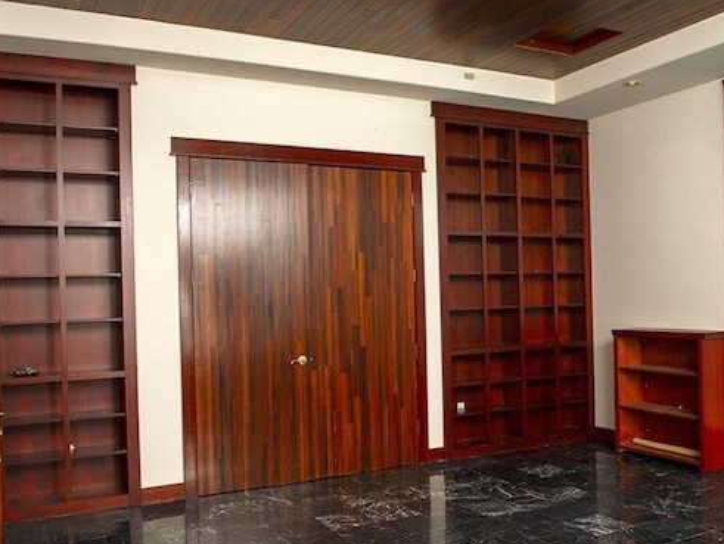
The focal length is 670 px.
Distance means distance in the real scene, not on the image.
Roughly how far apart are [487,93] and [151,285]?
10.00 ft

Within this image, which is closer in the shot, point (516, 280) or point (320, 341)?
point (320, 341)

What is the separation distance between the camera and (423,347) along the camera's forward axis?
5.55 m

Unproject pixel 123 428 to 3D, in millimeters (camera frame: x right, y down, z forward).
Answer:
(-1643, 1075, 4494)

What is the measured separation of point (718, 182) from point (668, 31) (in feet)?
4.14

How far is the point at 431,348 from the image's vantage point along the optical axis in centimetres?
560

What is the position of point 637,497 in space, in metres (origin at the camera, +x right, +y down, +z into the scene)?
(1.83, 1.50, 4.51)

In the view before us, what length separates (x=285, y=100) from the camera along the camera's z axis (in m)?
5.04

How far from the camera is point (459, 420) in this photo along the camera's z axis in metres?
5.90

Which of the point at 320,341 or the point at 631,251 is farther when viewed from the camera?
the point at 631,251

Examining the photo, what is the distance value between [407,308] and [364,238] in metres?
0.69

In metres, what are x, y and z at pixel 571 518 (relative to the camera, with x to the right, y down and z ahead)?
(1.27, 1.50, 4.10)

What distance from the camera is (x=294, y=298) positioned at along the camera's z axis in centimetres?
500

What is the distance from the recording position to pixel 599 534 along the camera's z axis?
381cm

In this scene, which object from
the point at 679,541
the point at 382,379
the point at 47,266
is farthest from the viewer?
the point at 382,379

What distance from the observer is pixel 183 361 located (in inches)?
181

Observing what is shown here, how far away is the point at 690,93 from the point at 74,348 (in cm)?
509

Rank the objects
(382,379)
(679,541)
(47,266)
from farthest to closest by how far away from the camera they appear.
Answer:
(382,379), (47,266), (679,541)

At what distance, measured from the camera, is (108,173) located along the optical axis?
4.43 m

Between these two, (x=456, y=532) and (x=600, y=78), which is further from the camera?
(x=600, y=78)

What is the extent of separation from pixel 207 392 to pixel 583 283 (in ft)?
12.3

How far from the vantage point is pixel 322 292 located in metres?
5.12

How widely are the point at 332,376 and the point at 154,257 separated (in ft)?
5.28
